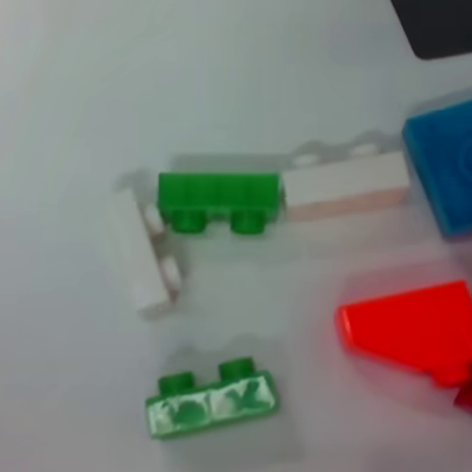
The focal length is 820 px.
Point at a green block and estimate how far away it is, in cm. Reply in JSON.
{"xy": [185, 410], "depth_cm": 19.8}
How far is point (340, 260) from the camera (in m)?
0.219
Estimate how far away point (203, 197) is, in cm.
21.2
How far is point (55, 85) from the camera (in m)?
0.239
